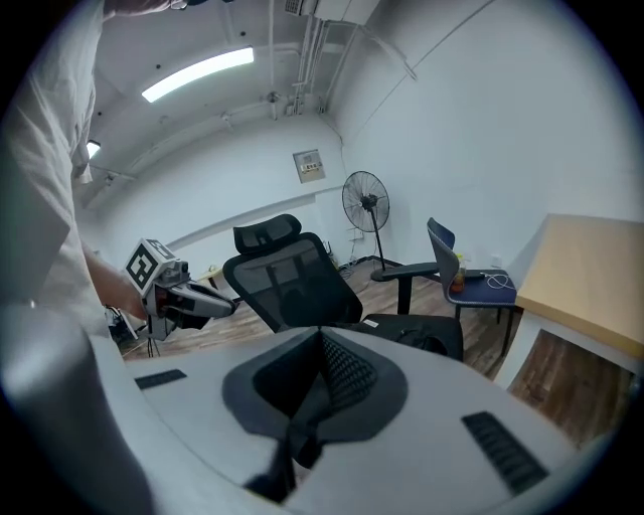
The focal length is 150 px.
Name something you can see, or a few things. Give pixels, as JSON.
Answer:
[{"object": "ceiling light strip", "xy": [196, 71]}, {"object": "white cable", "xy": [494, 280]}, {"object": "blue chair", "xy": [469, 282]}]

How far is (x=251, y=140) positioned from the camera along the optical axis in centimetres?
211.6

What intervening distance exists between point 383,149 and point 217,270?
9.758 feet

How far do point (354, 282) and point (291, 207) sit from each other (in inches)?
63.56

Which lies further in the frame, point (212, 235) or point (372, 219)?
point (212, 235)

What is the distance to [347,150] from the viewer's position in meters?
2.330

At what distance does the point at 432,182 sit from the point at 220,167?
119.22 inches

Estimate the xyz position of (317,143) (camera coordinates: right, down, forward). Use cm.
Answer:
(-11.6, -200.5, 238.1)

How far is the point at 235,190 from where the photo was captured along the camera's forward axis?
2.228m

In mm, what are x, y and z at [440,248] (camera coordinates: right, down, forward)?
(559, -26, 626)

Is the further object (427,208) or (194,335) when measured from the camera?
(194,335)

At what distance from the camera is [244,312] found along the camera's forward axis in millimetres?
2099

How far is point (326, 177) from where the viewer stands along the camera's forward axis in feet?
8.313

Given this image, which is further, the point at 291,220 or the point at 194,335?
the point at 194,335

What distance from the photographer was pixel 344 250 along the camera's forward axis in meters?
2.840

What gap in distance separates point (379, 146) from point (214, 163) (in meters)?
2.614

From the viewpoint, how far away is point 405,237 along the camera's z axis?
1.848 m

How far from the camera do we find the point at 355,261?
2.911 metres
